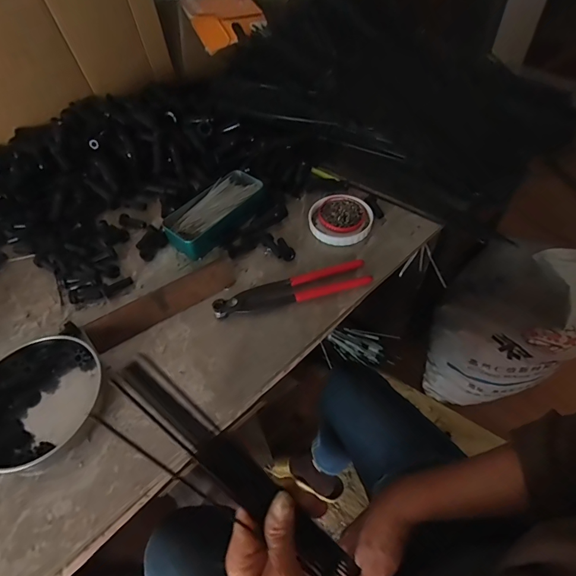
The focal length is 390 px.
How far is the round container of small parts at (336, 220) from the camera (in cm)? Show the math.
Edge pixels: (308, 220), (373, 220)
Physical size ~ 9.3 cm
Size in the image = 373 - 308 = 65 px
Depth = focal length * physical size / size in the image = 390 * 9.3 / 65 = 55.8 cm
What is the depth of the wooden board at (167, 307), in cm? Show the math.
Edge pixels: (89, 341), (234, 266)
Physical size ~ 20.0 cm
Size in the image = sqrt((234 - 89)**2 + (341 - 266)**2) = 163 px
Depth = focal length * physical size / size in the image = 390 * 20.0 / 163 = 47.9 cm
